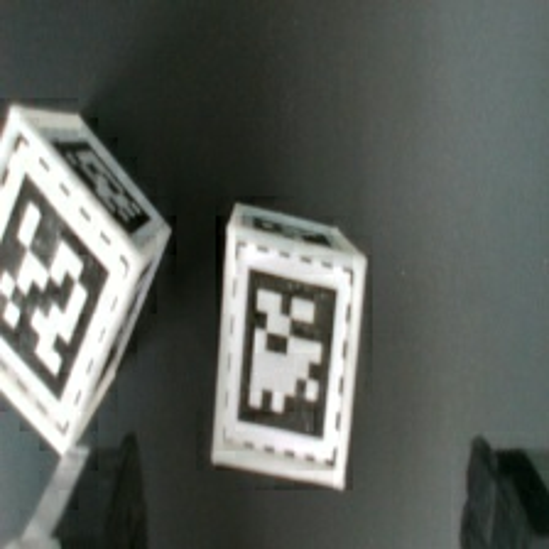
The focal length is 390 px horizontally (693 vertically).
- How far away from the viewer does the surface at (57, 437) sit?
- 84mm
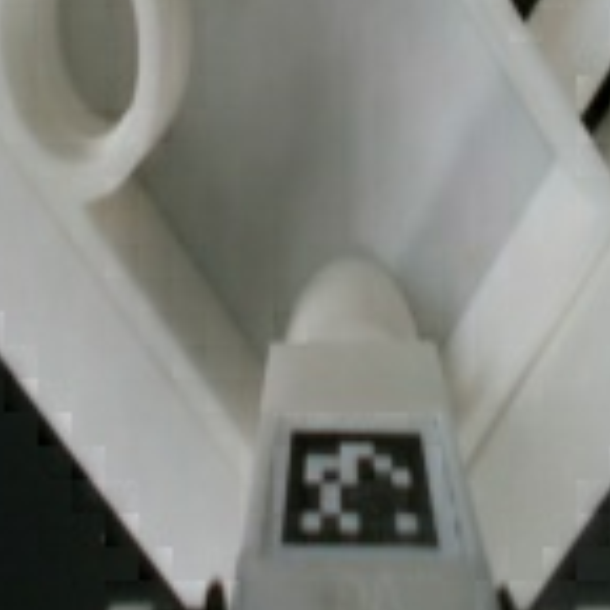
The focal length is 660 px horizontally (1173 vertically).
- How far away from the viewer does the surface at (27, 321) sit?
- 129mm
